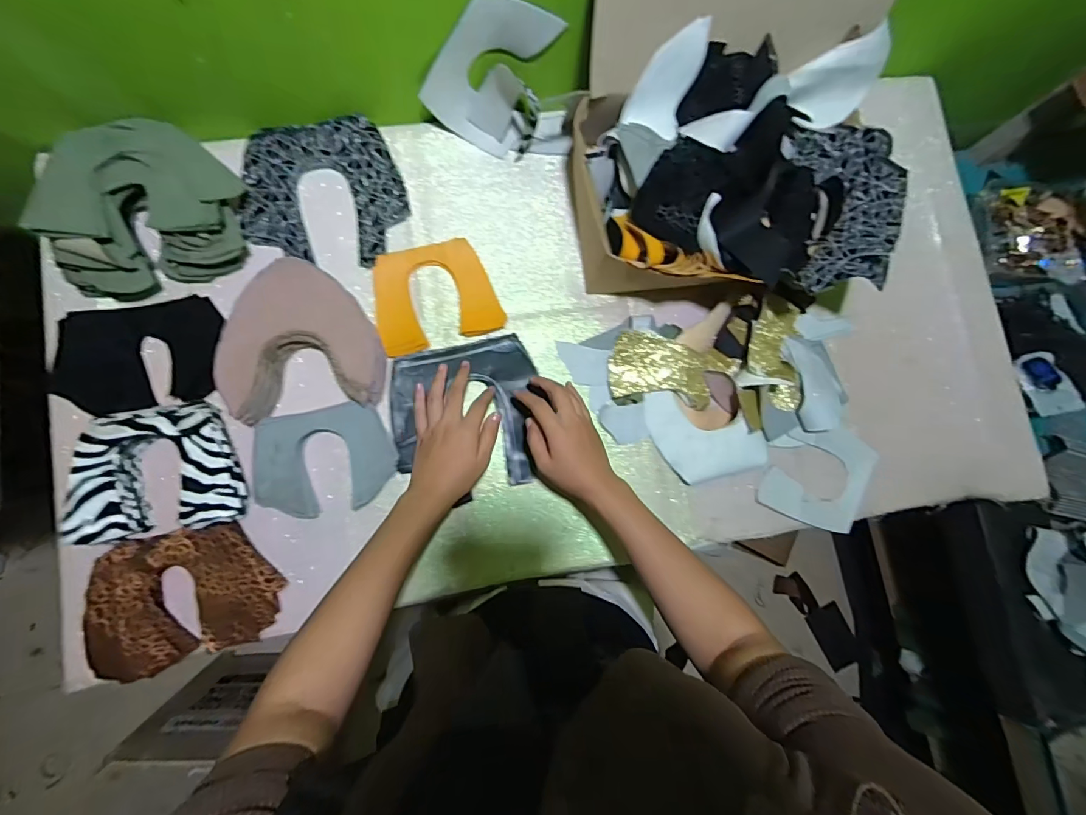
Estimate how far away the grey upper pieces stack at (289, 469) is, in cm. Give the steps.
Endpoints: (252, 457), (397, 457)
True span ≈ 16.8 cm
Span in pixels = 397 − 252 = 145 px
Focal length ≈ 460 px
Distance from the camera = focal length × true span ÷ span in pixels = 460 × 16.8 ÷ 145 = 53.3 cm
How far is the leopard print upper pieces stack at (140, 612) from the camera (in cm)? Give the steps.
Endpoints: (83, 631), (287, 580)
True span ≈ 23.1 cm
Span in pixels = √((287 − 83)² + (631 − 580)²) = 210 px
Distance from the camera = focal length × true span ÷ span in pixels = 460 × 23.1 ÷ 210 = 50.6 cm
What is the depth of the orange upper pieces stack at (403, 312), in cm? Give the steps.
Endpoints: (374, 316), (492, 285)
True span ≈ 15.2 cm
Span in pixels = √((492 − 374)² + (316 − 285)²) = 122 px
Distance from the camera = focal length × true span ÷ span in pixels = 460 × 15.2 ÷ 122 = 57.3 cm
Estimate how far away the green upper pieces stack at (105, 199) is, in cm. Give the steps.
Endpoints: (19, 223), (240, 224)
True span ≈ 24.9 cm
Span in pixels = √((240 − 19)² + (224 − 223)²) = 221 px
Distance from the camera = focal length × true span ÷ span in pixels = 460 × 24.9 ÷ 221 = 51.8 cm
